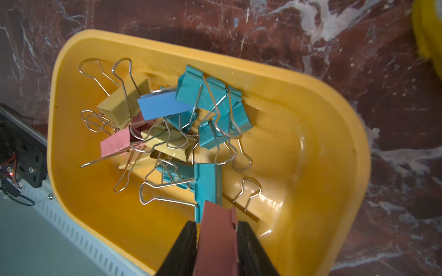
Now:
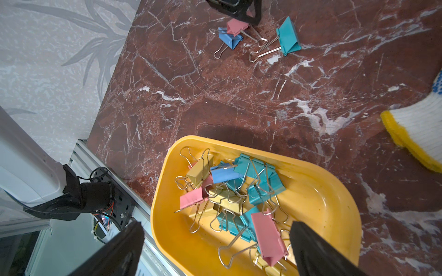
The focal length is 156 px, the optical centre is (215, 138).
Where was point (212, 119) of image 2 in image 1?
[145, 17]
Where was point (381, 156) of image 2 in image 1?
[391, 74]
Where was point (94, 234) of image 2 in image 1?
[4, 192]
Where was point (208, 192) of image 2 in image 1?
[140, 134]
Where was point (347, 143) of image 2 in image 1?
[349, 54]
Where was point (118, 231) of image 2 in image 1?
[34, 188]
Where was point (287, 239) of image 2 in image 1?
[250, 189]
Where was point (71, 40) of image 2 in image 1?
out of view
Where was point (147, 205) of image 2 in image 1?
hidden
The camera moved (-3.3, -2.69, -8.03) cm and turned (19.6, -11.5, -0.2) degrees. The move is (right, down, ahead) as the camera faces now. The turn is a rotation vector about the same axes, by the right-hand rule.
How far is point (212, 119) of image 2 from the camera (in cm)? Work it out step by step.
Match in image 1: (145, 17)
Lens distortion: small, but non-square pixels can throw off triangulation
Depth ≈ 30.7 cm
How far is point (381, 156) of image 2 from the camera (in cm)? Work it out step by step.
Match in image 1: (391, 74)
Lens distortion: small
Corrected for the turn = (391, 74) rotated by (-19.6, 11.5, 0.2) degrees = (460, 122)
Shift in x = 460 - 381 = 79 px
Pixels from centre = 460 - 215 = 245 px
Depth = (focal length × move right - pixels from centre × move ahead) / shift = (156 × (-3.3) - 245 × (-8.03)) / 79 = (-514.8 - (-1967.35)) / 79 = 1452.55 / 79 = 18.4 cm
